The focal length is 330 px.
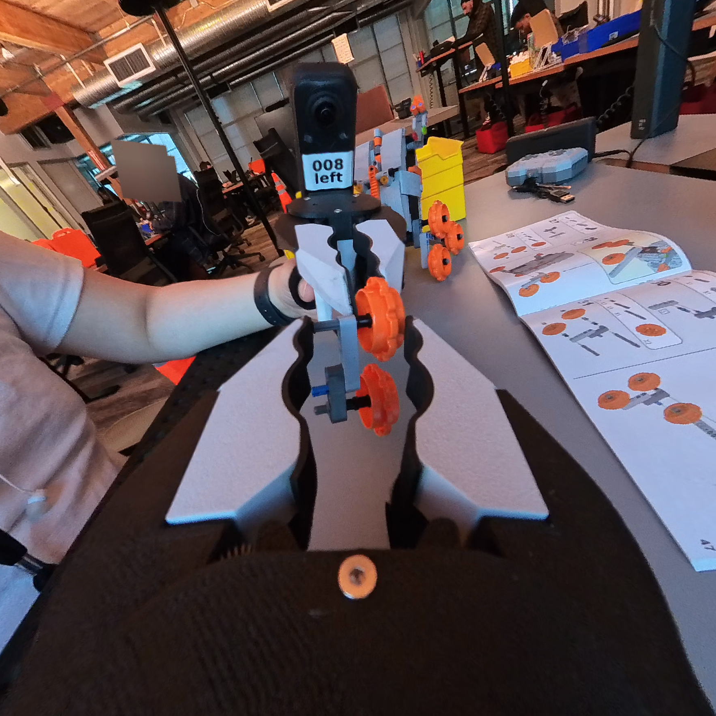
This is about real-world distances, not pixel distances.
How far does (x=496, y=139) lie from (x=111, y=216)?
156.22 inches

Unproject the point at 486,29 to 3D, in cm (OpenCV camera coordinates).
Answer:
(155.5, -398.0, 380.6)

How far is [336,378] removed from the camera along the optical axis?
0.517 ft

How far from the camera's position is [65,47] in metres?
4.203

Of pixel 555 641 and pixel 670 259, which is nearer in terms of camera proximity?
pixel 555 641

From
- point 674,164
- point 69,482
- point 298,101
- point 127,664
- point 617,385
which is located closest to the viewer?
point 127,664

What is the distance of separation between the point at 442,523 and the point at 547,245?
1.197 ft

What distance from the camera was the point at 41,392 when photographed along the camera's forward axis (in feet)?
0.955

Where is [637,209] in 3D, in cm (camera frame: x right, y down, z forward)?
(29.5, -15.8, 33.6)

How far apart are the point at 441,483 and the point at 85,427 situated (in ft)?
1.236

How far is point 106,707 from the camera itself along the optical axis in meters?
0.041

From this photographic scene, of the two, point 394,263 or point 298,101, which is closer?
point 394,263

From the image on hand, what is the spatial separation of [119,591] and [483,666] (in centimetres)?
5.5

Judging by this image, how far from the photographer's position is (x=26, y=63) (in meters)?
4.532

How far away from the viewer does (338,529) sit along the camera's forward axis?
18.6cm

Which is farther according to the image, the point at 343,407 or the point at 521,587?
the point at 343,407

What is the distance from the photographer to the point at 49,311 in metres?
0.318

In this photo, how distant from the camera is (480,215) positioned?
1.591 ft

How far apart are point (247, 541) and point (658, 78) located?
0.713m

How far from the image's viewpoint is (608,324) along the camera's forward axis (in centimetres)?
22.0

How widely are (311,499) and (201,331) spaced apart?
0.823ft

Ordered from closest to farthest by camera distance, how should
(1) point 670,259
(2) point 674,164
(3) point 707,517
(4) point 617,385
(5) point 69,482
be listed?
(3) point 707,517 < (4) point 617,385 < (1) point 670,259 < (5) point 69,482 < (2) point 674,164

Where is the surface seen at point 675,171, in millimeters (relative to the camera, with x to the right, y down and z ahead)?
(386, -227, 384)
